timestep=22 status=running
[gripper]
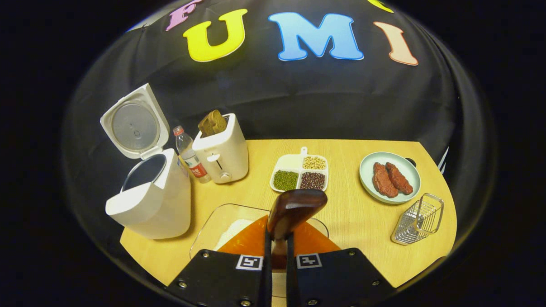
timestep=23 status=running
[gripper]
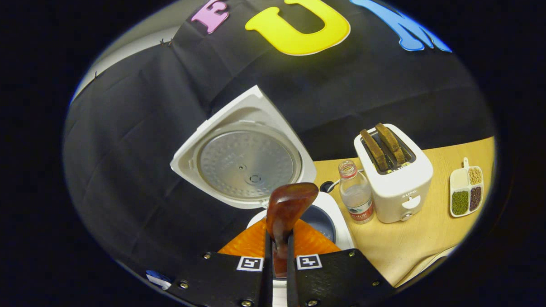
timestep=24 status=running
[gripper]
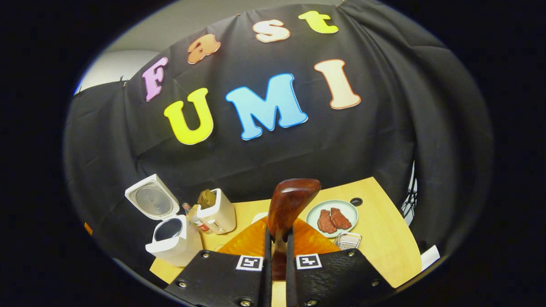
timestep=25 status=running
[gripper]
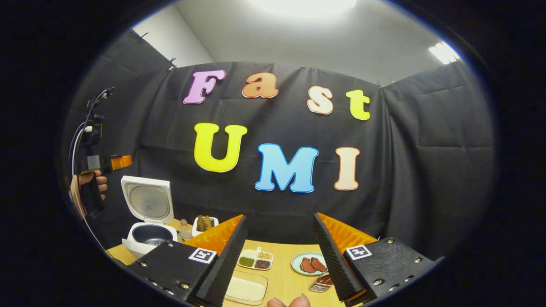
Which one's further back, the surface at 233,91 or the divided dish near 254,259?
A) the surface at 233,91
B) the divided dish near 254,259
A
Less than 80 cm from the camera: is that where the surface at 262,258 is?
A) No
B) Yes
B
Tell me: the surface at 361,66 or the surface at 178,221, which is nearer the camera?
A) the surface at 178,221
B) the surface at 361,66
A
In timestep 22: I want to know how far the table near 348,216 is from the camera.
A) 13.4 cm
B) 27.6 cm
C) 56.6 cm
B
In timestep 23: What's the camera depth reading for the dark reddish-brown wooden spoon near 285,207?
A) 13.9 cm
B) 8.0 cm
B
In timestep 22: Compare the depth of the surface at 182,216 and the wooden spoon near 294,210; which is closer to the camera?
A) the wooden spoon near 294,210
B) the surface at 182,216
A
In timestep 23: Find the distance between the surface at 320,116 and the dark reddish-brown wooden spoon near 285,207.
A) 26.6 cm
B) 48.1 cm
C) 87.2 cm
B
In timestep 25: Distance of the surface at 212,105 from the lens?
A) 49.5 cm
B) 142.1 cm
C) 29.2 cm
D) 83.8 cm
D
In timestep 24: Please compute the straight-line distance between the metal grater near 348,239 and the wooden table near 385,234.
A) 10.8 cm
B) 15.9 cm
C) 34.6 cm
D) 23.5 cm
B
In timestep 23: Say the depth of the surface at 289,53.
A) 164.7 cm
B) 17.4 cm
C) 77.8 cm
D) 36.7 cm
D
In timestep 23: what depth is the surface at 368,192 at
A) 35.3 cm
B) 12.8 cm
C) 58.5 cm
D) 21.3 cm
D
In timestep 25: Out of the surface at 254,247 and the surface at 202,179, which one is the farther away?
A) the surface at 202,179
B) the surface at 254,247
A
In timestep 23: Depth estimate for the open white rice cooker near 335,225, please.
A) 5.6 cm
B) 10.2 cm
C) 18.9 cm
C
